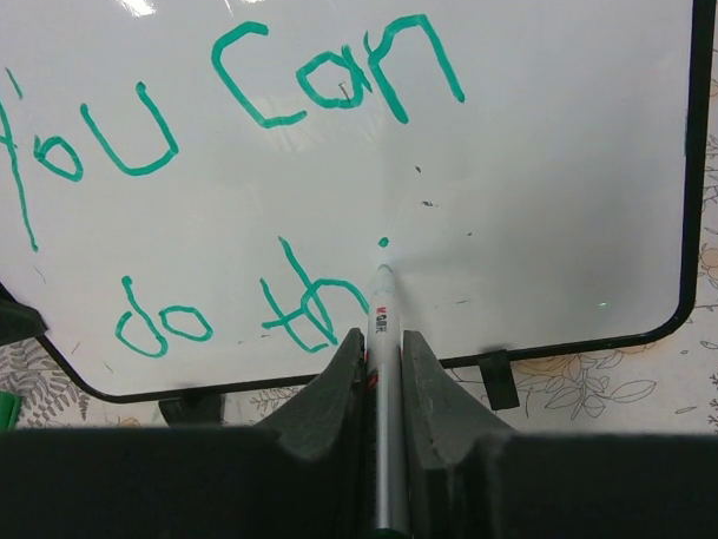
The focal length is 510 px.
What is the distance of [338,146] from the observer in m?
0.18

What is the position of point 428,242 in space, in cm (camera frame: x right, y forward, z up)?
(2.7, 19.3, 1.0)

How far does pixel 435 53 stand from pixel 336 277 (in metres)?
0.09

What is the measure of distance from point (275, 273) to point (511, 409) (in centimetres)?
12.8

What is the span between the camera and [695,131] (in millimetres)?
154

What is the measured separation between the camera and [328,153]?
18.0cm

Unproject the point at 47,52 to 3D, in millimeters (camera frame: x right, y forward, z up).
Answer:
(-103, 175, 72)

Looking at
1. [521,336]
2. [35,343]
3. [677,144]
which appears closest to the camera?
[677,144]

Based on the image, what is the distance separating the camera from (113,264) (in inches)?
8.88

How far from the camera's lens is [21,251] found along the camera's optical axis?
230mm

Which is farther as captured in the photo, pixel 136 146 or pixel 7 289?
pixel 7 289

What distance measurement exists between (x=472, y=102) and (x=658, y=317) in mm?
116

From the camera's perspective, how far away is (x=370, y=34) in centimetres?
15.5

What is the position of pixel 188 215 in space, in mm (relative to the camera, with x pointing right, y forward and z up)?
(-66, 204, 21)

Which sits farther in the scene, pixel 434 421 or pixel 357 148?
pixel 357 148

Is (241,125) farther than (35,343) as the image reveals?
No

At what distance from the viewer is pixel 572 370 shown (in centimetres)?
23.4

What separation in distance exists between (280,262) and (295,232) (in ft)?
0.05

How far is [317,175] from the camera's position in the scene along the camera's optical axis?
0.18m

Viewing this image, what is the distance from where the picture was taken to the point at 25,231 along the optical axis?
0.731 ft

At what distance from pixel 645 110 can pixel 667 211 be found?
0.126ft

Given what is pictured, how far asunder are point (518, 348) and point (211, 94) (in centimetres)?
15.6

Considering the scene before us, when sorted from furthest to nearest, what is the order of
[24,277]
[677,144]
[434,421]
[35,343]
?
[35,343] → [24,277] → [677,144] → [434,421]
